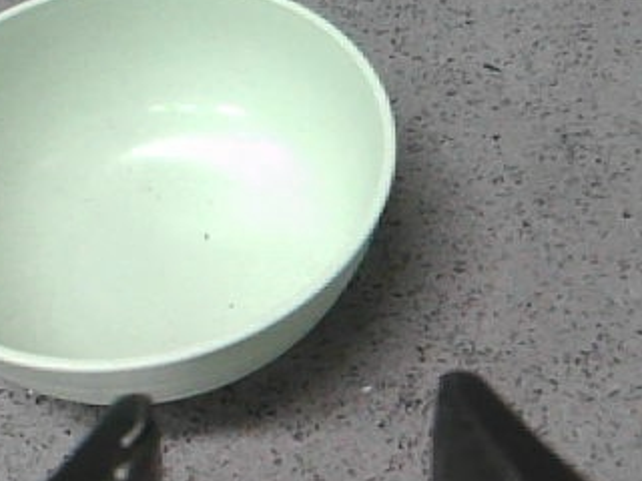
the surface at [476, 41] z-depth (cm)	35.5
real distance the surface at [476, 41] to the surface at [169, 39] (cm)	11.6
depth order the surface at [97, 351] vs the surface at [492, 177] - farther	surface at [492, 177]
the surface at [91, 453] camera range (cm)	9.6
